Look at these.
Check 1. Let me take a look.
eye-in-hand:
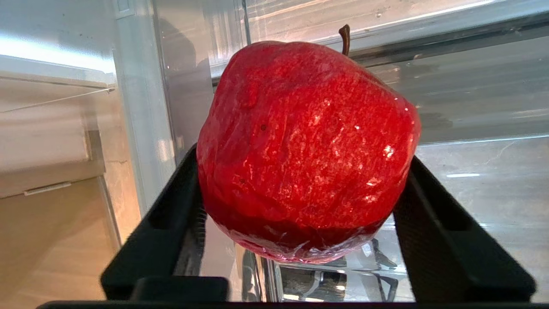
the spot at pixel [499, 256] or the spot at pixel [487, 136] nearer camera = the spot at pixel [499, 256]
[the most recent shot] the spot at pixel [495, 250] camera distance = 7.0 cm
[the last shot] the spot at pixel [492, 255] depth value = 6.9 cm
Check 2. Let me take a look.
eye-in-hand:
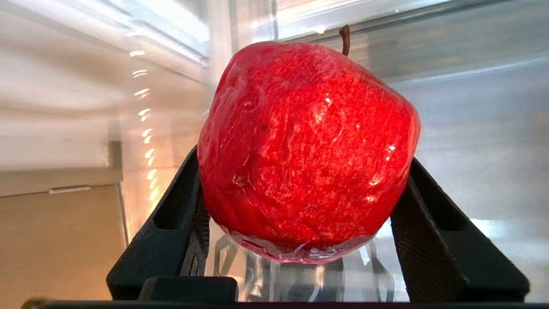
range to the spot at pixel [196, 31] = 26.3 cm
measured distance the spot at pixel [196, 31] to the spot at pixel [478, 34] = 25.8 cm
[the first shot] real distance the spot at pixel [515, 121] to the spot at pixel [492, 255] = 12.3 cm
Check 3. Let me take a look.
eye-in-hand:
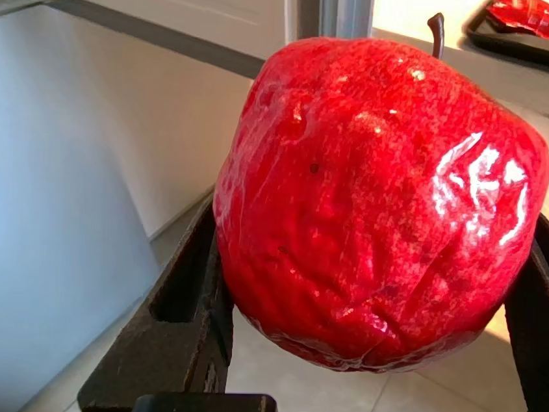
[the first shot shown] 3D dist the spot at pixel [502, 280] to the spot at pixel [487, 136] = 12.8 cm
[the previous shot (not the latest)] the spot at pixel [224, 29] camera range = 26.5 cm
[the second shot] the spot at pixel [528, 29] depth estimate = 22.7 cm
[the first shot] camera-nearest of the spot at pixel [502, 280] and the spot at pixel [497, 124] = the spot at pixel [502, 280]
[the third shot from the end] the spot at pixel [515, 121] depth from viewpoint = 15.1 cm
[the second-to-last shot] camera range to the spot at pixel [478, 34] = 23.9 cm
